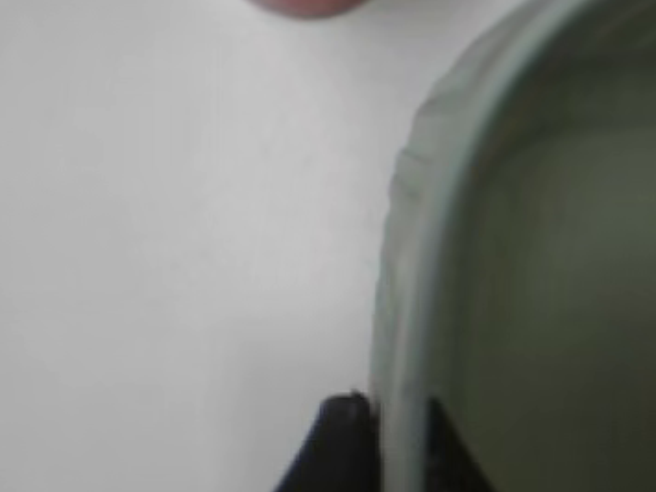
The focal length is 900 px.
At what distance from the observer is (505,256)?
17.1 centimetres

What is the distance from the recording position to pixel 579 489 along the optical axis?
173 mm

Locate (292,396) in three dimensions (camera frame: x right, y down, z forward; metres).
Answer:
(-0.010, 0.041, 0.250)

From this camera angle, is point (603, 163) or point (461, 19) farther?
point (461, 19)

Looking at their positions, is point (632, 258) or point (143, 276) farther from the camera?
point (143, 276)

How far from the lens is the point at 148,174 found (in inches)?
9.96

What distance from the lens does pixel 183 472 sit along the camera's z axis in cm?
25.2

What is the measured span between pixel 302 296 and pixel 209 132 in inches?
2.05

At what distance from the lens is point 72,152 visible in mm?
255

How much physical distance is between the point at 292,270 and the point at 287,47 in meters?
0.062

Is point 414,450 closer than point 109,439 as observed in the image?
Yes

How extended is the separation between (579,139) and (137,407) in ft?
0.473

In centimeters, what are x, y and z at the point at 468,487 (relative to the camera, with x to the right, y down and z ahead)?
(1.4, 2.5, 9.4)

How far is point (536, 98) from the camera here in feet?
0.567

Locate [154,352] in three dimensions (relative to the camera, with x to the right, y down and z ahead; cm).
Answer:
(-4.8, 2.9, 25.3)

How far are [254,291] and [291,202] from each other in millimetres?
26

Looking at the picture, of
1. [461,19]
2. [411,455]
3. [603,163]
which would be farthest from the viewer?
[461,19]

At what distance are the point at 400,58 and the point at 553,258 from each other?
0.094 meters

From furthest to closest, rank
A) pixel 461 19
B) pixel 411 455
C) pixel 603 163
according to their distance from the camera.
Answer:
pixel 461 19 → pixel 603 163 → pixel 411 455

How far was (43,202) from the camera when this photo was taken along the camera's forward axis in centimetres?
25.6

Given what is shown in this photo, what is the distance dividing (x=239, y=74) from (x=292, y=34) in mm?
19

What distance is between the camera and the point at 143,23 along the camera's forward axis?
25.3cm

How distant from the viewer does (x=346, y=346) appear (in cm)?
24.8
